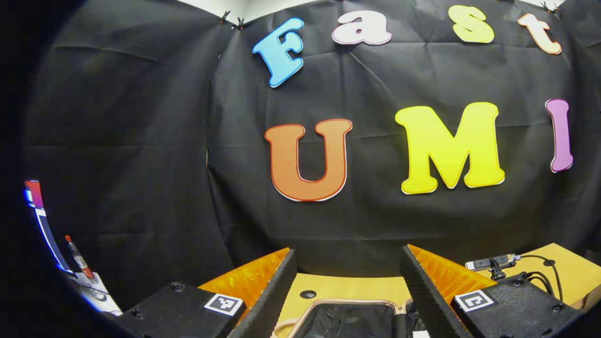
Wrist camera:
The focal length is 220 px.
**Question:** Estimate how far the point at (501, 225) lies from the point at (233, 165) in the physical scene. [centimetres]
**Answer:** 94 cm

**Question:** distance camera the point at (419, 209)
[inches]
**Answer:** 21 in

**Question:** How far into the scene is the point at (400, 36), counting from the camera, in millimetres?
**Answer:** 554 mm

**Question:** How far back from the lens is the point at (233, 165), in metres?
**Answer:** 0.76 m

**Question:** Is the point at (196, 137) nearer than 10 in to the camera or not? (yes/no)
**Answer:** No

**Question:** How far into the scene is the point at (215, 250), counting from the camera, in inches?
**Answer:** 30 in

